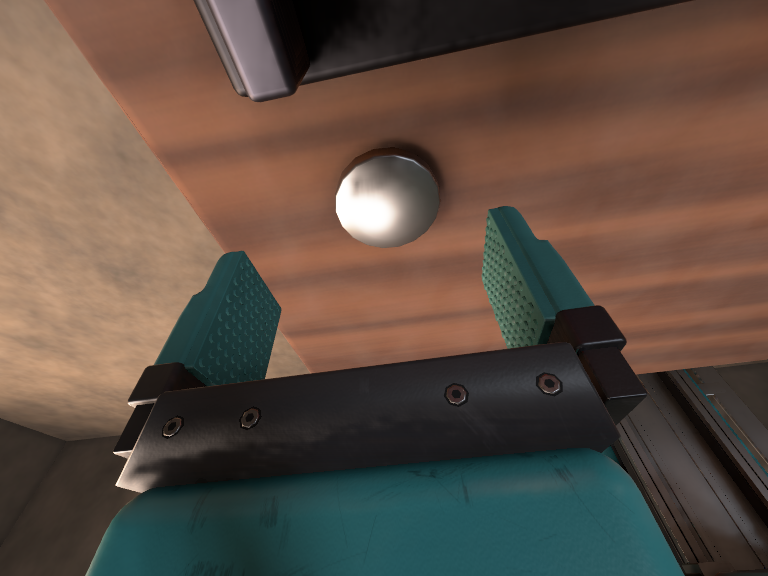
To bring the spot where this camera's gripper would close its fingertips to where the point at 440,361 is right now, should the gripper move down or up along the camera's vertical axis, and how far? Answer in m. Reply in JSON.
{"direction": "down", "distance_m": 0.025}

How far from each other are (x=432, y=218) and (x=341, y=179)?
0.05 m

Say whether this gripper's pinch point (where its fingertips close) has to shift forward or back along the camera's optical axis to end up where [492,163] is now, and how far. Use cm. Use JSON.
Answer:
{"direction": "forward", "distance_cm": 2.4}

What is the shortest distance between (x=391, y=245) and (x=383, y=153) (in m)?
0.05

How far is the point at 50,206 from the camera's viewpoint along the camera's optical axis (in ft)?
3.07

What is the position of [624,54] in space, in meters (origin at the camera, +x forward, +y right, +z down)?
(0.124, 0.098, -0.095)

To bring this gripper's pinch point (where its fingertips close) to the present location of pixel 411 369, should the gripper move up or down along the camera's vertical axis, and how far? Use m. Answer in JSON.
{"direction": "down", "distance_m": 0.027}

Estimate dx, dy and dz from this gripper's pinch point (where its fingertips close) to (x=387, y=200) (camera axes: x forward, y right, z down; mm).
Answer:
(22, 7, -34)

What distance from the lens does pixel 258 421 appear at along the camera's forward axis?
64mm

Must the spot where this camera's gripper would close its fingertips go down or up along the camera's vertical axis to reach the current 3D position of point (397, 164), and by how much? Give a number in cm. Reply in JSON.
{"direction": "up", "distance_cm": 4.8}

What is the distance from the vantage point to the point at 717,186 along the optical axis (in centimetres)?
17.0

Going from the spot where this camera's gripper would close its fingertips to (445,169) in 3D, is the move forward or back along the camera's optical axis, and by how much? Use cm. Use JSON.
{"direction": "forward", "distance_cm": 2.6}

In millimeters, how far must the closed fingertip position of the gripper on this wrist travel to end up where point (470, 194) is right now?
76

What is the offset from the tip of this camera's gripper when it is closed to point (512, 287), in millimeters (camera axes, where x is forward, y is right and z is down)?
(-34, 46, 9)

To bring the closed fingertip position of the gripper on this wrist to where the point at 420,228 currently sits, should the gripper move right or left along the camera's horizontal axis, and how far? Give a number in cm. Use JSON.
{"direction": "right", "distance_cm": 2.6}

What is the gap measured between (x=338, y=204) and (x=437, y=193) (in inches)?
2.01

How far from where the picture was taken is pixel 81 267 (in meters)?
1.11

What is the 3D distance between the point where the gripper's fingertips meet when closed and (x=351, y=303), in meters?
0.10

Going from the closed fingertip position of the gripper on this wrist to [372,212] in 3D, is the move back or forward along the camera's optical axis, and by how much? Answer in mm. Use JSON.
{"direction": "forward", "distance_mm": 27}

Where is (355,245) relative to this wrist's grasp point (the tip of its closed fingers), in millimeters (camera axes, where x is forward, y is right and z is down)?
(58, -12, -17)
